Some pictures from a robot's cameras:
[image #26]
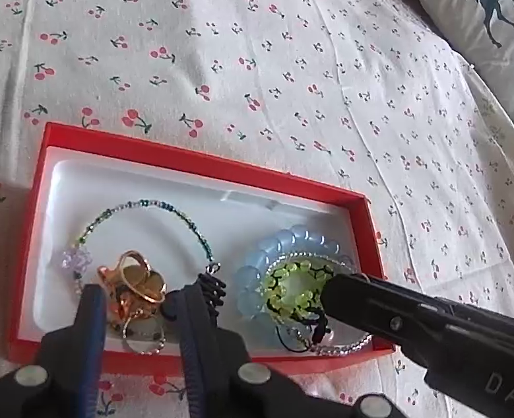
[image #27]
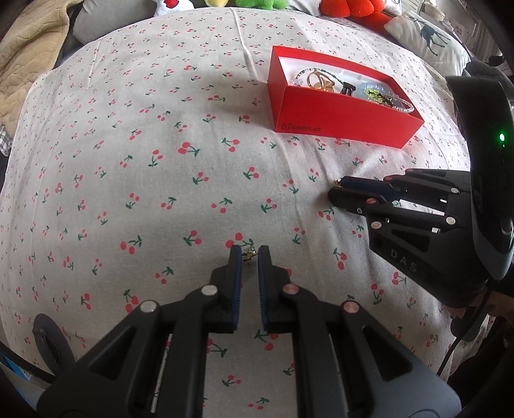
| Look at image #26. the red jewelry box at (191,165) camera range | 7.3 inches. |
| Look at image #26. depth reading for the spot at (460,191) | 17.4 inches. |
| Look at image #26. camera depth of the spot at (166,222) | 6.9 inches. |
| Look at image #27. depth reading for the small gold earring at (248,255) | 5.1 inches. |
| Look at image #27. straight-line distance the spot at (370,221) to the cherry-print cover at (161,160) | 6.6 inches. |
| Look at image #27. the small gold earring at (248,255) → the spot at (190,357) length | 3.5 inches. |
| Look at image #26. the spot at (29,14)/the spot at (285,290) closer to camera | The spot at (285,290). |
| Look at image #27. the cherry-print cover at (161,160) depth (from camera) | 6.0 inches. |
